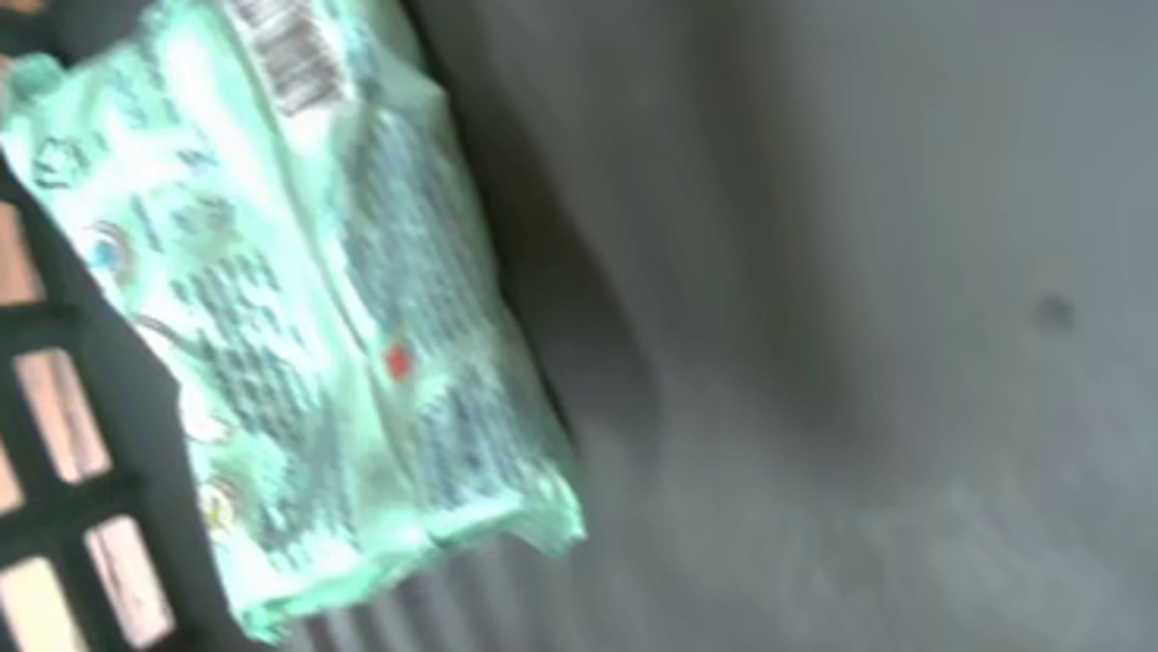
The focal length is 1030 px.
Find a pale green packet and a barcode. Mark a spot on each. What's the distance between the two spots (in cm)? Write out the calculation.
Pale green packet: at (237, 165), depth ≈ 17.9 cm
Barcode: at (278, 26), depth ≈ 17.2 cm
Gap across the image ≈ 2.3 cm
Depth gap = 17.9 - 17.2 = 0.7 cm
Straight-line distance = √(gap across the image² + depth gap²) = √(2.3² + 0.7²) = 2.4 cm
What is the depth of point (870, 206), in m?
0.18
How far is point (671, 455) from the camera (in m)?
0.20
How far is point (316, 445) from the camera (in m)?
0.18
